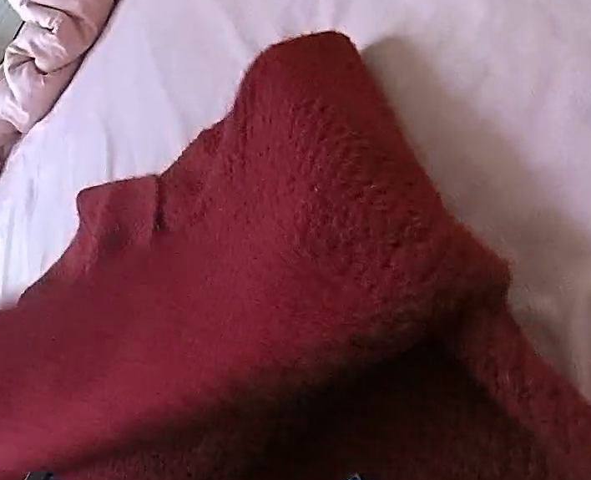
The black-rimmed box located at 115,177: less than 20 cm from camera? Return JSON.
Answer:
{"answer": null}
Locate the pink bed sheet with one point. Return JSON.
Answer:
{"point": [577, 42]}
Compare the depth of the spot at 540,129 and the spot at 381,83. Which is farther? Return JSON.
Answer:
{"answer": "spot at 381,83"}
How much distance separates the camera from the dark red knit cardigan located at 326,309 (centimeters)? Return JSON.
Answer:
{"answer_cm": 14.7}
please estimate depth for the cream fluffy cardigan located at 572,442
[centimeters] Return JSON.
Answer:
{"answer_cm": null}
